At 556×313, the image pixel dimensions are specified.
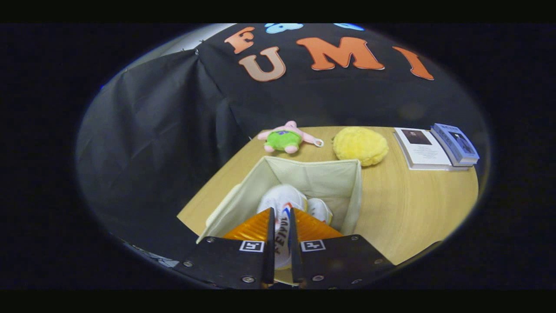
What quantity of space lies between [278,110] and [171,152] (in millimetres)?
693

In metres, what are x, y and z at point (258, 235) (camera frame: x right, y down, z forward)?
(-0.017, 0.060, 0.089)

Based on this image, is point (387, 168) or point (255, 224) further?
point (387, 168)

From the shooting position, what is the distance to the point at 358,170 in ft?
0.604

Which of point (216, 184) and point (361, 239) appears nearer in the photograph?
point (361, 239)

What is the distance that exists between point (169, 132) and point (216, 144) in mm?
371

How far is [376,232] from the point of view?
207 mm

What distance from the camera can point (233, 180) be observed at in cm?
49.7

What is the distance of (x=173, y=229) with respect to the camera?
63.9 centimetres

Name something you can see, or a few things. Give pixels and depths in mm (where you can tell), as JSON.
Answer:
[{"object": "white shoe", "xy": [281, 204]}, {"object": "open storage box", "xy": [347, 182], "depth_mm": 223}]

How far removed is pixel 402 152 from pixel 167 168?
43.91 inches

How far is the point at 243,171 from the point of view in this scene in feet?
1.731

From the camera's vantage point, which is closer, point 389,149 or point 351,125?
point 389,149

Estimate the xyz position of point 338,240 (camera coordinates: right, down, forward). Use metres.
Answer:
(0.035, 0.056, 0.072)

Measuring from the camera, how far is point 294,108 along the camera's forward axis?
729 mm

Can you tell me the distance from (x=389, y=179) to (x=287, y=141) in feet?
1.150

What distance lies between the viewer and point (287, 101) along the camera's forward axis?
2.328 ft

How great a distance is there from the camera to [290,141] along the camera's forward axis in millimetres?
477
